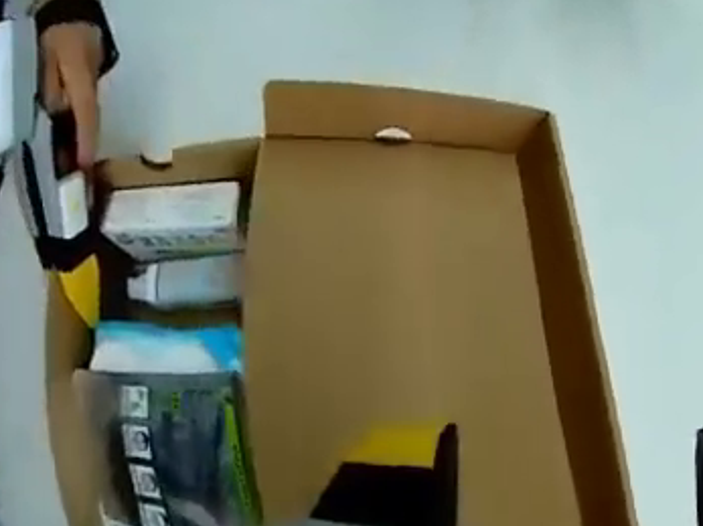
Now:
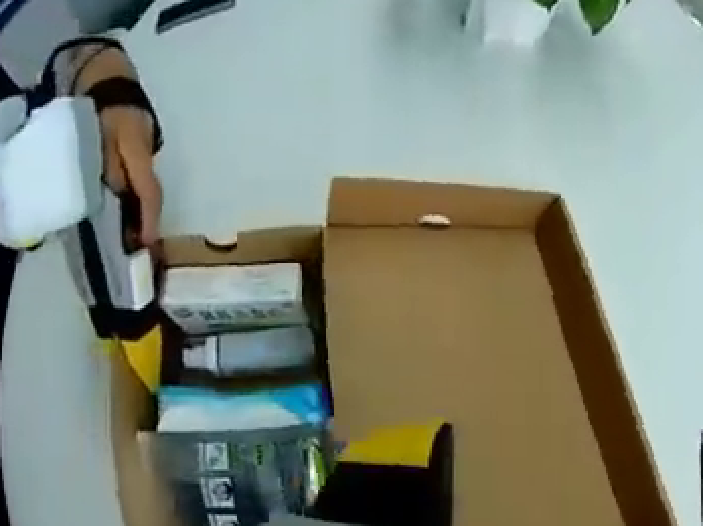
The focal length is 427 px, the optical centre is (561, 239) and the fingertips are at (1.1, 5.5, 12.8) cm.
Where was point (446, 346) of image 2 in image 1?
[387, 288]
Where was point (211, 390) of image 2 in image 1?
[148, 325]
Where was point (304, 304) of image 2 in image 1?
[240, 229]
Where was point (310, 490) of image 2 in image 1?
[226, 447]
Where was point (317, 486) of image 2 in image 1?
[233, 444]
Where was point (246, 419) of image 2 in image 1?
[169, 362]
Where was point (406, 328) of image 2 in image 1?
[340, 263]
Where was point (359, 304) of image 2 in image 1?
[289, 231]
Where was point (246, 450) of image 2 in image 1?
[163, 396]
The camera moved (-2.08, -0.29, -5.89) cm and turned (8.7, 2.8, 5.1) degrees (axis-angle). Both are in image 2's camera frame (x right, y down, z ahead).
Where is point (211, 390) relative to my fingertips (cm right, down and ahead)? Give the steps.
Match in image 1: (148, 325)
Lens distortion: too large to triangulate
Depth ~ 18.7 cm
Right of the camera ~ -22.0 cm
Down from the camera ~ 9.5 cm
Offset = (right, down, depth) - fingertips = (-22.0, 9.5, 18.7) - (1.1, 5.5, 12.8) = (-23.1, 4.0, 5.9) cm
If I closed now, would that point be between the fingertips? no
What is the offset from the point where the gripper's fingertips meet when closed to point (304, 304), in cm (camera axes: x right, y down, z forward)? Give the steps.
Match in image 1: (240, 229)
Lens distortion: too large to triangulate
Depth ~ 24.7 cm
Right of the camera ~ -17.3 cm
Down from the camera ~ 4.4 cm
Offset = (right, down, depth) - fingertips = (-17.3, 4.4, 24.7) - (1.1, 5.5, 12.8) = (-18.4, -1.1, 11.9) cm
If I closed now, would that point be between the fingertips? no
